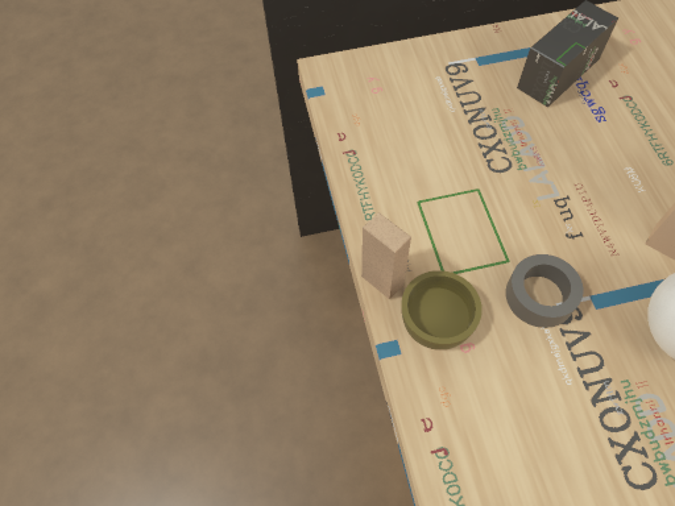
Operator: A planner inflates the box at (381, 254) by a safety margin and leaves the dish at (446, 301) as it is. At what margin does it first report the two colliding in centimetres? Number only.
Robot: 0.6
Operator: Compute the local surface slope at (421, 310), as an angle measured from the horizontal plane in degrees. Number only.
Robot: 0
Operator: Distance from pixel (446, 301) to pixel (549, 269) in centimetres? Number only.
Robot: 7.6
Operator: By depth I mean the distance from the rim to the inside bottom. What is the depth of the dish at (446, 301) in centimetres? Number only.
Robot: 1.6
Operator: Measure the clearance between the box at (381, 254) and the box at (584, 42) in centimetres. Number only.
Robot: 21.4
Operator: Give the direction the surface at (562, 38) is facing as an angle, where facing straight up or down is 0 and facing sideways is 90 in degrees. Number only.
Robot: 0
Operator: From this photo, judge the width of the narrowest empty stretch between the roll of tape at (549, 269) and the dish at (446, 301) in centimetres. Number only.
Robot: 2.4
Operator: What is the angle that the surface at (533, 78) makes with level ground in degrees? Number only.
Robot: 90
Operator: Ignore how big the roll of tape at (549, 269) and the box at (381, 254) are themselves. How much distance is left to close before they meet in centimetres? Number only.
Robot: 7.4
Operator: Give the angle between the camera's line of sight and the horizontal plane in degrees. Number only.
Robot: 61
